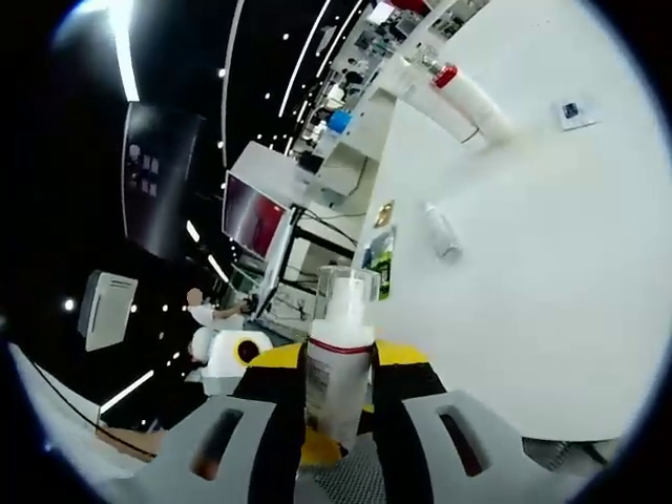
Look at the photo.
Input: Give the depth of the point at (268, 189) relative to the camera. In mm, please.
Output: Depth: 4405 mm.
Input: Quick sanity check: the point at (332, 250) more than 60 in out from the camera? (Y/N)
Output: N
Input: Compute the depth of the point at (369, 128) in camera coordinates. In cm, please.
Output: Its depth is about 255.1 cm.
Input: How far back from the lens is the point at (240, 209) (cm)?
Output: Estimated at 68.7 cm.
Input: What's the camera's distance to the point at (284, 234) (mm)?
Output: It's roughly 606 mm from the lens.
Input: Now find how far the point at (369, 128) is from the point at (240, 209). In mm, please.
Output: Somewhere around 2446 mm.
